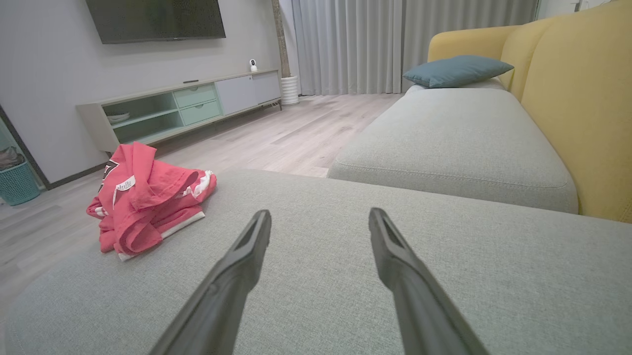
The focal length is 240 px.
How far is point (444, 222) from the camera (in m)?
0.328
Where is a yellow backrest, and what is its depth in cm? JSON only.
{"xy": [582, 99], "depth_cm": 54.9}
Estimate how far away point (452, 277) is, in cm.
24.5
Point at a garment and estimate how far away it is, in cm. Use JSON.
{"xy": [148, 201], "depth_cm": 35.1}
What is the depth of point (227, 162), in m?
1.731
